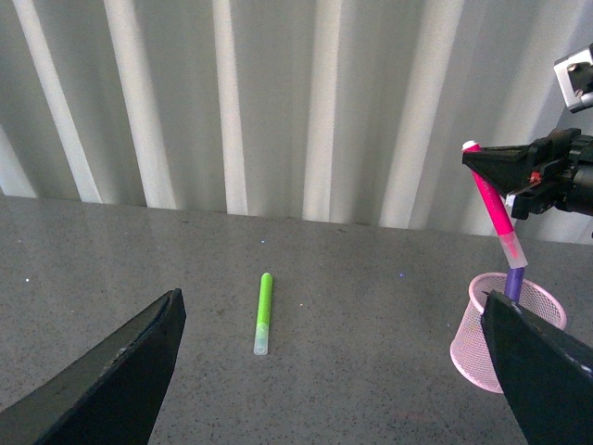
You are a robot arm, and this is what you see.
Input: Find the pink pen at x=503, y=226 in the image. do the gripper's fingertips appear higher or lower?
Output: Lower.
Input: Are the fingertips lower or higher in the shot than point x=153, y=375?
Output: Higher.
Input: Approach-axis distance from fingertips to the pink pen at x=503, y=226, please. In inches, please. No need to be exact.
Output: About 9 in.
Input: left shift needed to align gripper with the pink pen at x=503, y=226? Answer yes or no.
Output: No.
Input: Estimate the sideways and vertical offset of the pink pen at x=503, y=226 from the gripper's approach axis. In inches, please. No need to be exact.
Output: Right by 7 in, then down by 4 in.
